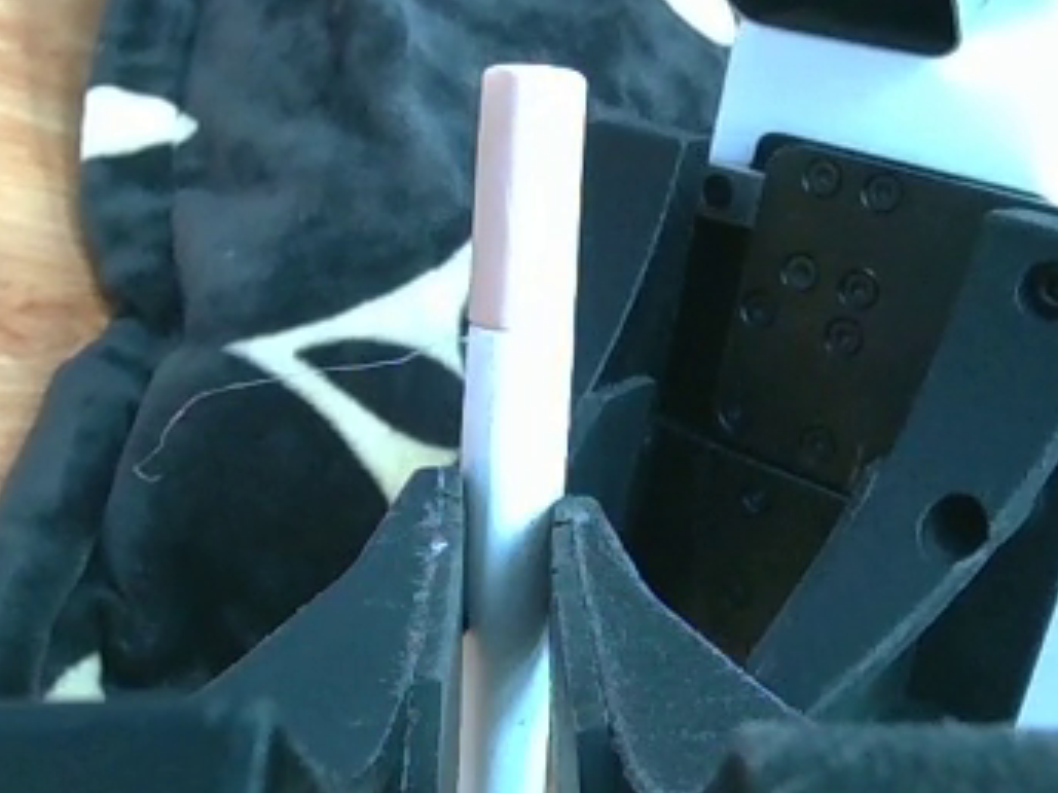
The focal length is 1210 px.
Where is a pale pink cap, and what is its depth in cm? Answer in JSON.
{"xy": [532, 103], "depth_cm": 13.3}
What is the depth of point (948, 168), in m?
0.178
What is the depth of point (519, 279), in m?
0.136
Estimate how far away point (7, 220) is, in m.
0.451
